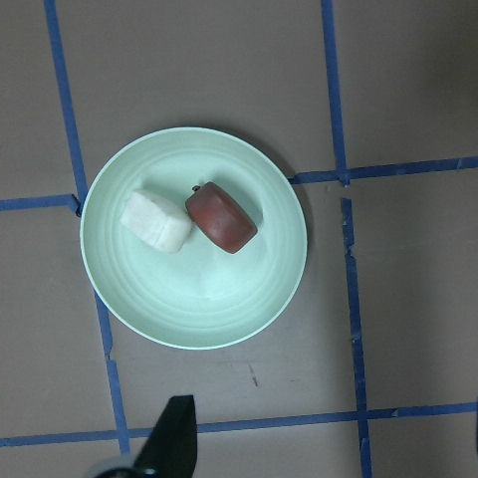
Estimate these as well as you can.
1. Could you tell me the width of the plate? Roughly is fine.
The physical width of the plate comes out to 20 centimeters.
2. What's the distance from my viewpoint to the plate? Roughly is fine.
The camera sees the plate at a depth of 44 centimeters.
